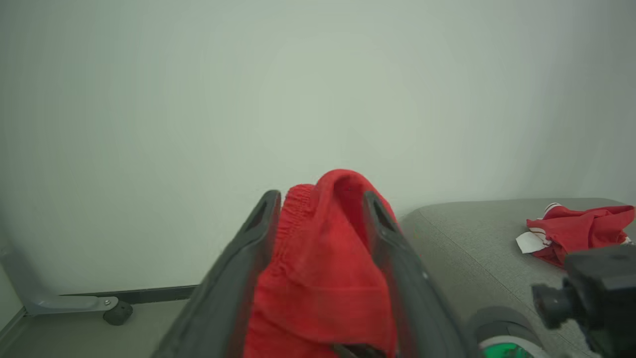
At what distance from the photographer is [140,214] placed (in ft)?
1.930

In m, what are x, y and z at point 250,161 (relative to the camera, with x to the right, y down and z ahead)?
(-0.172, -0.073, 0.606)

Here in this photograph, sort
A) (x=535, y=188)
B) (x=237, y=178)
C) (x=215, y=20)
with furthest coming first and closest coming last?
(x=535, y=188) > (x=237, y=178) > (x=215, y=20)

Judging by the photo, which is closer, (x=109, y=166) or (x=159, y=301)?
(x=109, y=166)

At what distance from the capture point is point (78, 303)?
0.583 meters

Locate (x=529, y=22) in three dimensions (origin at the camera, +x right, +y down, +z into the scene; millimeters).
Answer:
(560, -448, 604)

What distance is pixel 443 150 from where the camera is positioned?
2.405ft

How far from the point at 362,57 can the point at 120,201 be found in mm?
667

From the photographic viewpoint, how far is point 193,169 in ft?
1.897

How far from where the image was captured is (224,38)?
0.473 meters

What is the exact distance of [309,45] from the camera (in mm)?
518

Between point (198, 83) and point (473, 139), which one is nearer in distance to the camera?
point (198, 83)

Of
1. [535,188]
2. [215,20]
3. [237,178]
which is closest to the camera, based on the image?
[215,20]

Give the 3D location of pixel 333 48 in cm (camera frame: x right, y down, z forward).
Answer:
(3.1, -31.7, 53.4)

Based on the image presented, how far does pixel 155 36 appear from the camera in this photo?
0.444 m

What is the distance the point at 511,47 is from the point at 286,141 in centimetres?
65.9

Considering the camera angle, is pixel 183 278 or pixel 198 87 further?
pixel 183 278

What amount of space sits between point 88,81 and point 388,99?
0.659 meters

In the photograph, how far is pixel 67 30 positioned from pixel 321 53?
0.486 m

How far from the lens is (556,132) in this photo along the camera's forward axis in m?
0.809

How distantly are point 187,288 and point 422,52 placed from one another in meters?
0.914

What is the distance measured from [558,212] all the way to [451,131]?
0.328 metres

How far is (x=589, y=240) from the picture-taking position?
429mm
